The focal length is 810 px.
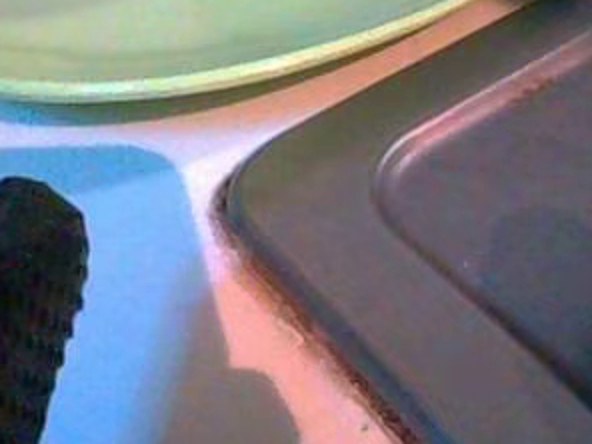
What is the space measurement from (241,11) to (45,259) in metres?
0.111

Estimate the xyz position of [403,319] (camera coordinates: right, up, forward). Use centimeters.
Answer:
(1.5, -1.4, 11.6)

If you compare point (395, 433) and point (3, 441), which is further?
point (395, 433)

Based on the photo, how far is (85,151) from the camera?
170 millimetres

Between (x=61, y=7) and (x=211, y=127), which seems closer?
(x=211, y=127)

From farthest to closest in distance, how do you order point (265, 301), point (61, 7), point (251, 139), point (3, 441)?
point (61, 7) → point (251, 139) → point (265, 301) → point (3, 441)

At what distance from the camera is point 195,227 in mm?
146

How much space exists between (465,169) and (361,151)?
0.019m

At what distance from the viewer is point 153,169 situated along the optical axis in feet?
0.527

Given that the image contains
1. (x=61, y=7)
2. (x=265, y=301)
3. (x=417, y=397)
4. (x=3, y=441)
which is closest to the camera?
(x=3, y=441)

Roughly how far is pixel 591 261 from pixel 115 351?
0.249ft

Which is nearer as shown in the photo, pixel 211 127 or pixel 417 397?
pixel 417 397

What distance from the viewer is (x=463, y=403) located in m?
0.105

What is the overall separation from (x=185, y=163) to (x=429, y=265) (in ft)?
0.196

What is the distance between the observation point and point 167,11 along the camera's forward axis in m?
0.190

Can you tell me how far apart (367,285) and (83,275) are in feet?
0.142

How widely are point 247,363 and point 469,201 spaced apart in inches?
1.74

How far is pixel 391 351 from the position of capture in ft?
0.369

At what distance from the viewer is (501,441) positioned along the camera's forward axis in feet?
0.330

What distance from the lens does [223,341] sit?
5.02 inches

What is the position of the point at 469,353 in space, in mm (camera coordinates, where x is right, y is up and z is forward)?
(23, -18, 110)

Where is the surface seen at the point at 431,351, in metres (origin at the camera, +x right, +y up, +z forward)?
(0.018, -0.017, 0.111)

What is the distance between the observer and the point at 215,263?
0.457 feet
